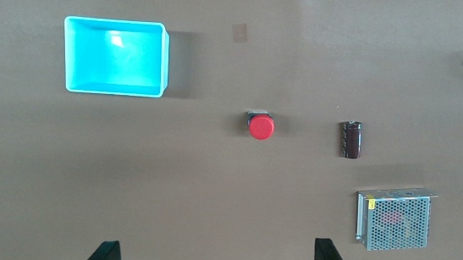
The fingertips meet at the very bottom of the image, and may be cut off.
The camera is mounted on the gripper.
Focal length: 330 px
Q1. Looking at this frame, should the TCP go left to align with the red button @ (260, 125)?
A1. no

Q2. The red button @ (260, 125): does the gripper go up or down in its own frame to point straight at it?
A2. up

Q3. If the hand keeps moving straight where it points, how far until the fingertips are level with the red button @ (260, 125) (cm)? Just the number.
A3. 33.9

